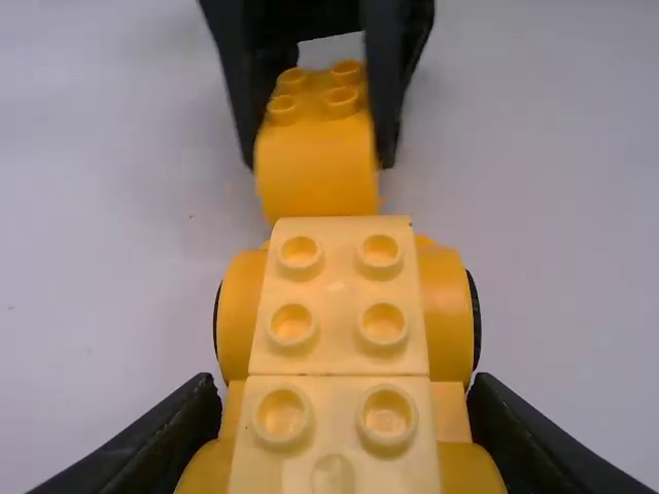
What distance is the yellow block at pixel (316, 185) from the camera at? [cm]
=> 11.0 cm
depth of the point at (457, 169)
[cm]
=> 15.5 cm
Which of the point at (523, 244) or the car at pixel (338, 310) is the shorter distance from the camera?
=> the car at pixel (338, 310)
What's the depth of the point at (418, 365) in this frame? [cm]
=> 7.2 cm
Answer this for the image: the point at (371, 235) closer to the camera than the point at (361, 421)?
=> no
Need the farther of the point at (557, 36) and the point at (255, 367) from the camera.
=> the point at (557, 36)
